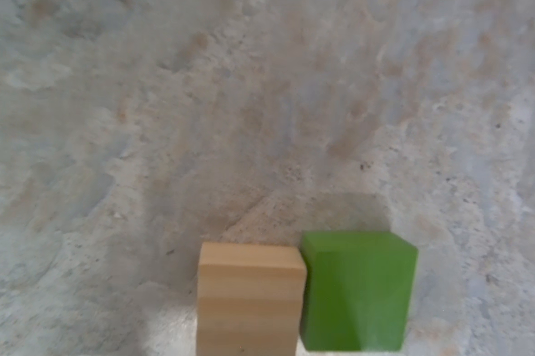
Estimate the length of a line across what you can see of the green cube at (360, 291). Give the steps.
True size ≈ 3.1 cm
Edge pixels: (304, 291), (410, 291)
Size in pixels = 410 − 304 = 106 px
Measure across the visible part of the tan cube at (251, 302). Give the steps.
True size ≈ 3.0 cm
Edge pixels: (197, 300), (301, 305)
Size in pixels = √((301 − 197)² + (305 − 300)²) = 104 px
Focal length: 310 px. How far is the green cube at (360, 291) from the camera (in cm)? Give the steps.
Distance = focal length × true size / size in pixels = 310 × 3.1 / 106 = 9.1 cm
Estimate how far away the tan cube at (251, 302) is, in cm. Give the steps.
Distance = focal length × true size / size in pixels = 310 × 3.0 / 104 = 8.9 cm
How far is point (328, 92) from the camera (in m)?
0.088
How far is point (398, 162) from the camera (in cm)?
9.4
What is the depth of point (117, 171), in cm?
9.0
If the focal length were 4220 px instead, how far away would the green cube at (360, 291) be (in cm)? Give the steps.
Distance = focal length × true size / size in pixels = 4220 × 3.1 / 106 = 123.4 cm
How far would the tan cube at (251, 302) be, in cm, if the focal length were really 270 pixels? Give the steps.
Distance = focal length × true size / size in pixels = 270 × 3.0 / 104 = 7.8 cm
